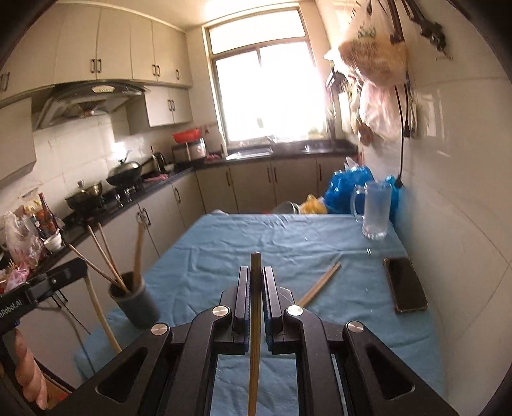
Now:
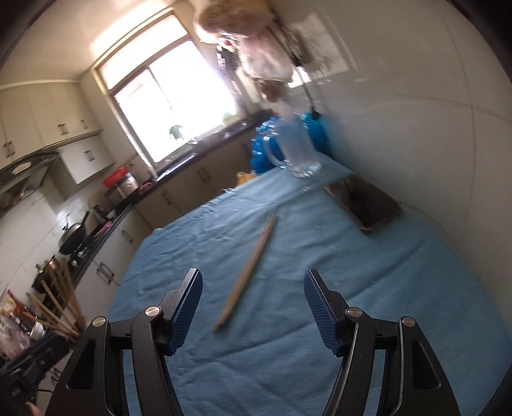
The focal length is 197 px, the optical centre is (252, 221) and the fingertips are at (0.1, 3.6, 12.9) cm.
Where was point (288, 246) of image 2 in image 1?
[342, 295]
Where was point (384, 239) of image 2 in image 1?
[405, 322]
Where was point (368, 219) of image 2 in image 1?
[403, 303]
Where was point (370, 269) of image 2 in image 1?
[387, 339]
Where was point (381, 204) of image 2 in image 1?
[416, 296]
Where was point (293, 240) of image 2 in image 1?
[346, 292]
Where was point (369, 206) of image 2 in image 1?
[407, 294]
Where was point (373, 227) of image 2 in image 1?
[403, 310]
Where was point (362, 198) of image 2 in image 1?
[405, 285]
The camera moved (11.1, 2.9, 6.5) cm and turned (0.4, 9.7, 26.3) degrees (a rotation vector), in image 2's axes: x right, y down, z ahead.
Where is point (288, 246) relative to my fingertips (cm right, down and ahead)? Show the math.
Match in image 1: (342, 295)
Lens distortion: too large to triangulate
Estimated depth ≈ 31.3 cm
Right of the camera ≈ 5.9 cm
Down from the camera ≈ 4.0 cm
From the fingertips = (right, down, depth) − fingertips = (5.9, 4.0, 31.3) − (0.1, 3.6, 12.9) = (5.8, 0.4, 18.4) cm
Is that point where the fingertips would close? no
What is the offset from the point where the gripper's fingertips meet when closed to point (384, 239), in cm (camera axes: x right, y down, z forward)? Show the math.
Match in image 1: (405, 322)
Lens distortion: too large to triangulate
Estimated depth ≈ 22.4 cm
Right of the camera ≈ 18.1 cm
Down from the camera ≈ 2.5 cm
From the fingertips = (right, down, depth) − fingertips = (18.1, 2.5, 22.4) − (0.1, 3.6, 12.9) = (18.0, -1.1, 9.5) cm
Is that point where the fingertips would close? no
